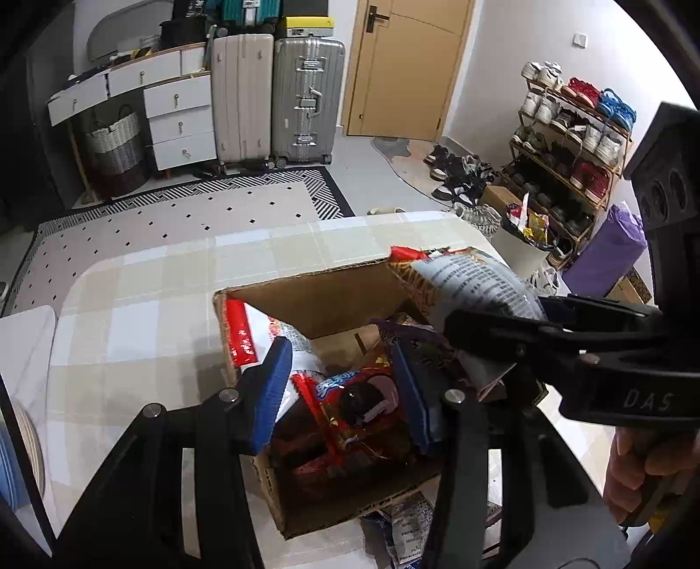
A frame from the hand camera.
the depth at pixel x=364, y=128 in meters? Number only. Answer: 2.149
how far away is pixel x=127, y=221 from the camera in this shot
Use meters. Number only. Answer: 1.015
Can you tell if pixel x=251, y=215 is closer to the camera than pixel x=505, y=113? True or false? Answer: true
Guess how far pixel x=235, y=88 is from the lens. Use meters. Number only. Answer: 1.001
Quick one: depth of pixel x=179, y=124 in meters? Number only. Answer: 1.011
